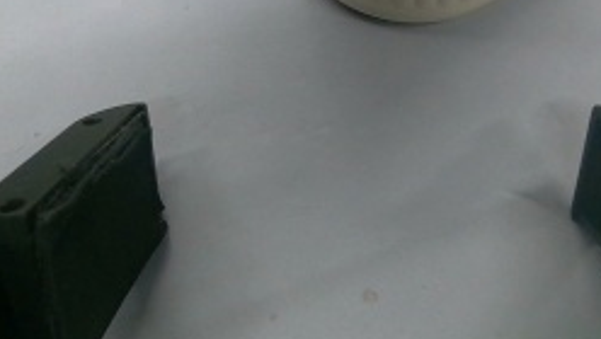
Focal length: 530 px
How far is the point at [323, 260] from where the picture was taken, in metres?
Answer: It's 0.100 metres away.
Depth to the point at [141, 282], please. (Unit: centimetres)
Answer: Close to 10.1 centimetres.
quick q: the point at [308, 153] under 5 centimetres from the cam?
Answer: No
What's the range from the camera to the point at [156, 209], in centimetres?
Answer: About 9.6 centimetres from the camera.
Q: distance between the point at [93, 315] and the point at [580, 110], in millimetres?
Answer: It's about 101 millimetres.
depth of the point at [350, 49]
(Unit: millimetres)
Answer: Estimated at 117 millimetres.
